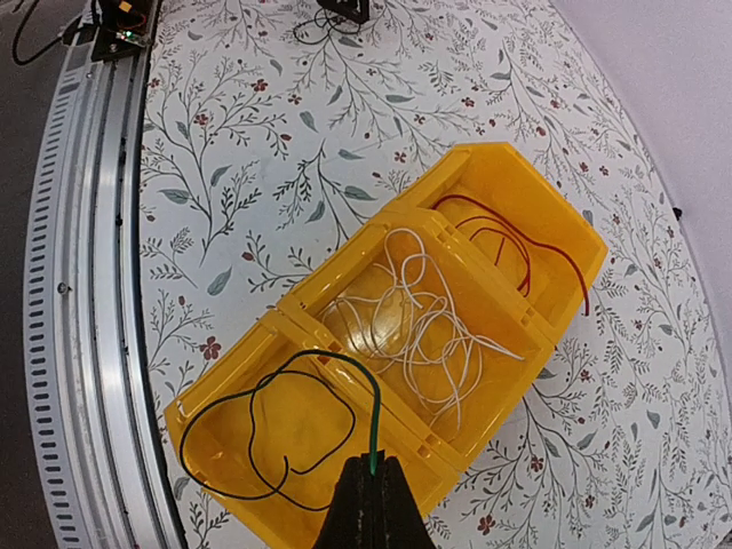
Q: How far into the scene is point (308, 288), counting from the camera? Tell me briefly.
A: The depth is 0.295 m.
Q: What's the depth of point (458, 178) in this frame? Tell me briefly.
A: About 0.368 m from the camera.
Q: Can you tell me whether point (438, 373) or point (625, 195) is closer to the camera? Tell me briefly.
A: Point (438, 373) is nearer.
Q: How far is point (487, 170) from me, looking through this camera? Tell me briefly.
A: Approximately 0.359 m.
